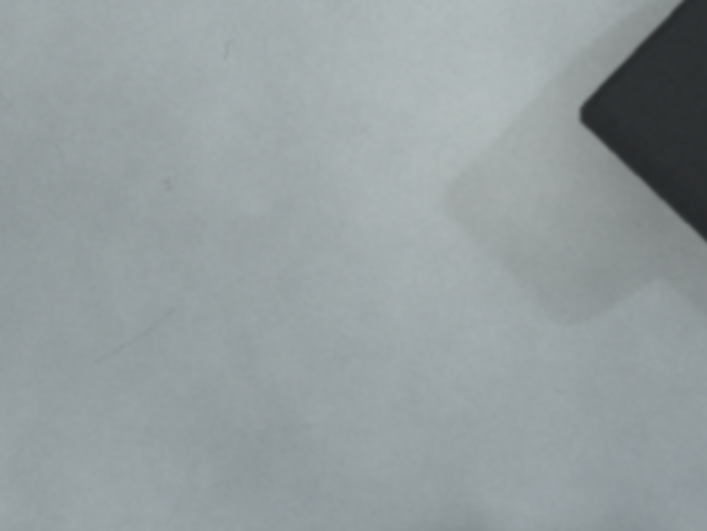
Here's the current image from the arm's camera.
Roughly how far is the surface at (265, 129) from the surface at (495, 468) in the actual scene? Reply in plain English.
Straight-line distance, the surface at (265, 129) to the surface at (495, 468): 74 mm.
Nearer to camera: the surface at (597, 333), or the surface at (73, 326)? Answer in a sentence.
Of the surface at (597, 333) and the surface at (73, 326), the lower depth value goes to the surface at (597, 333).
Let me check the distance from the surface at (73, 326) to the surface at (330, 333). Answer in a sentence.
The actual distance between the surface at (73, 326) and the surface at (330, 333) is close to 53 mm.
